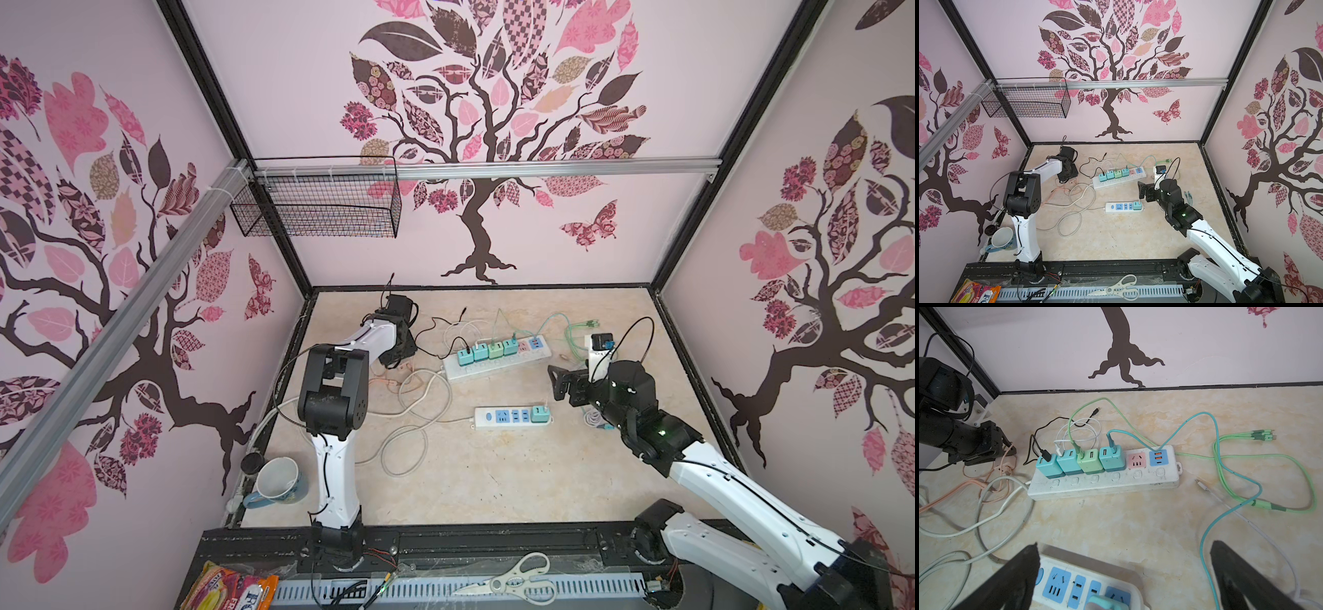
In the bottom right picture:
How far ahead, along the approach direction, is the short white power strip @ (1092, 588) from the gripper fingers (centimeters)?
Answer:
7.6 cm
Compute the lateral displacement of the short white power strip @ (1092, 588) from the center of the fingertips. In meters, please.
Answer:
0.041 m left
